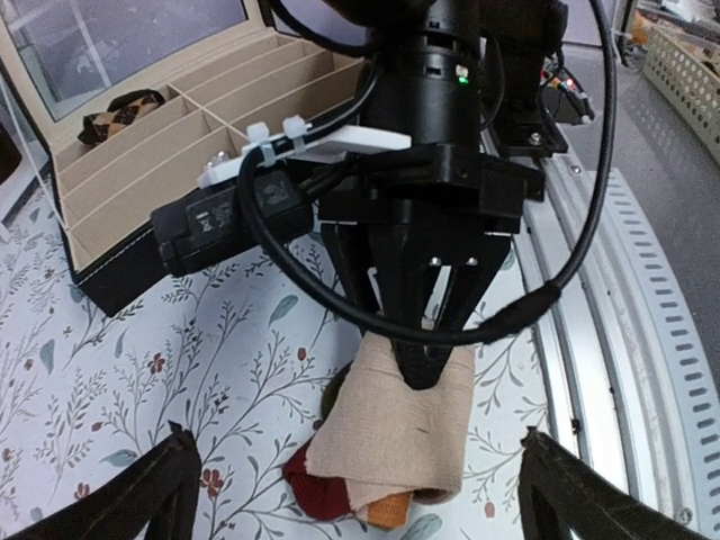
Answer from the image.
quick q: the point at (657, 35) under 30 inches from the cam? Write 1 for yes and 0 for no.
1

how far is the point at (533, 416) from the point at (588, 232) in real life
4.7 inches

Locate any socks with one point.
(396, 432)

